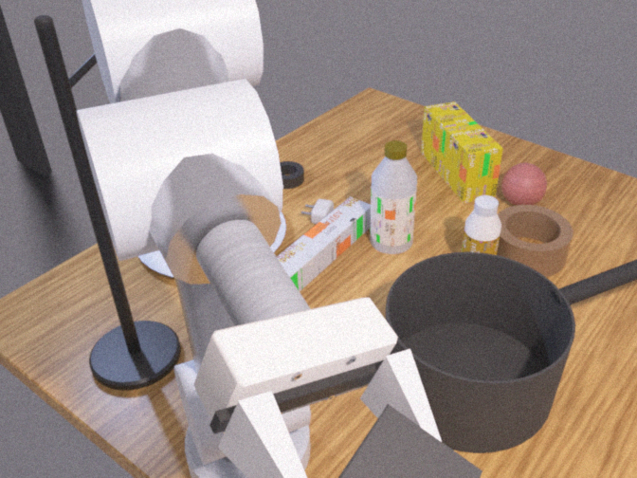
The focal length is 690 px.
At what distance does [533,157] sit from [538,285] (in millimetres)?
473

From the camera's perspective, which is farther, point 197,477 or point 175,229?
point 197,477

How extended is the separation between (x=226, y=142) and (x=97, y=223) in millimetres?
343

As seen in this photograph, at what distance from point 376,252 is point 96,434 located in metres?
0.442

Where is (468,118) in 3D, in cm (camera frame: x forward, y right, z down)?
(111.5, 24.7, -19.9)

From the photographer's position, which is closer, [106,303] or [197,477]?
[197,477]

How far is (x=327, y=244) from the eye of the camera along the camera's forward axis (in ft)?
3.099

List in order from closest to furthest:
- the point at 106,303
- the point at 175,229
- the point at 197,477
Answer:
the point at 175,229, the point at 197,477, the point at 106,303

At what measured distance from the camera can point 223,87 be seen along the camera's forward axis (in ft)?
1.436

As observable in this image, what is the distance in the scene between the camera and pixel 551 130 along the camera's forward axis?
8.714 feet

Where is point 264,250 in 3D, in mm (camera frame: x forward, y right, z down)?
(391, -30, 7)

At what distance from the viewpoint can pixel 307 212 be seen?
1045 mm

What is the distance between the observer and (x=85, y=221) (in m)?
2.251

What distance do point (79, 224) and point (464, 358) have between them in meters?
1.715

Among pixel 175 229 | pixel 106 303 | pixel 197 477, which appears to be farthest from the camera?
pixel 106 303

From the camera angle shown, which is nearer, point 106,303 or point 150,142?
point 150,142

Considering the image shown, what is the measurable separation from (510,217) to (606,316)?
0.630 ft

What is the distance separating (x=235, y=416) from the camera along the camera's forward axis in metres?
0.315

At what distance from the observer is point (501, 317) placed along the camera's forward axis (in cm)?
83.7

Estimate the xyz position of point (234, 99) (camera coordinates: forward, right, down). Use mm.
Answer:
(426, -51, -86)

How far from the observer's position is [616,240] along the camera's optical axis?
0.995 metres

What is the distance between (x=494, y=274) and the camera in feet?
2.652

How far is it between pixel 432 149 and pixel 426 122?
47 mm
